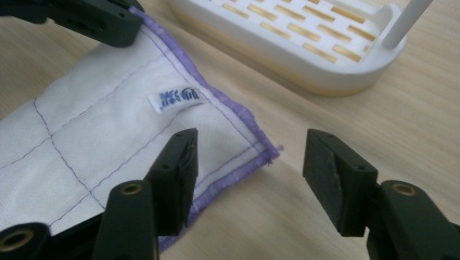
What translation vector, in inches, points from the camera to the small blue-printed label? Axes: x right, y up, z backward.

(-1.0, 0.7, -5.0)

